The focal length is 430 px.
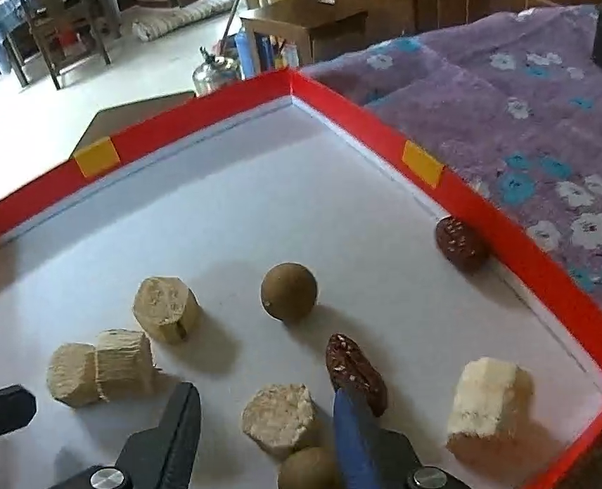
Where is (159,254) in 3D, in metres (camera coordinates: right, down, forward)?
(-0.068, 0.004, 0.203)

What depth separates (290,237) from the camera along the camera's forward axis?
0.658ft

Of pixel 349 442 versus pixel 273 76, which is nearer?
pixel 349 442

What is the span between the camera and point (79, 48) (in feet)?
9.294

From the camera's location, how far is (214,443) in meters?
0.138

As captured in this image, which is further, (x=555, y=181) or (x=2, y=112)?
(x=2, y=112)

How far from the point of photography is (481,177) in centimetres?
22.3

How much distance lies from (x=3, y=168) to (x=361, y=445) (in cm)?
234.4

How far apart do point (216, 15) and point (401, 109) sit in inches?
122.70

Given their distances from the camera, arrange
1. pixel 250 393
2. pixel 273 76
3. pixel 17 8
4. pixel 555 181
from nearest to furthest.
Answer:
1. pixel 250 393
2. pixel 555 181
3. pixel 273 76
4. pixel 17 8

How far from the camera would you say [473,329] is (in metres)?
0.159

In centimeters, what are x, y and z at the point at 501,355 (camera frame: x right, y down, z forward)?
(7.8, 4.0, 15.1)

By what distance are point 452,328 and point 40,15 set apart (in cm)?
309.7

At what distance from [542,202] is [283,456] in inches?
7.03

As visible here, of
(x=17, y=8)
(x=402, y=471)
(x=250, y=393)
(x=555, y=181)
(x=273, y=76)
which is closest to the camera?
(x=402, y=471)

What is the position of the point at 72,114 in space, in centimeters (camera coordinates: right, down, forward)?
(-122.3, -74.0, 206.0)

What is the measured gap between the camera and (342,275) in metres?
0.183

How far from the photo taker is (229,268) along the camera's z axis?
0.191 meters

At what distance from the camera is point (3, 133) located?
2.129m

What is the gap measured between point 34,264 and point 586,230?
29.6 cm

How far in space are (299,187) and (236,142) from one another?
0.061 m

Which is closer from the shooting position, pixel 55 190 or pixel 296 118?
pixel 55 190

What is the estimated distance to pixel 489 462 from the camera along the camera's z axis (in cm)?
12.3
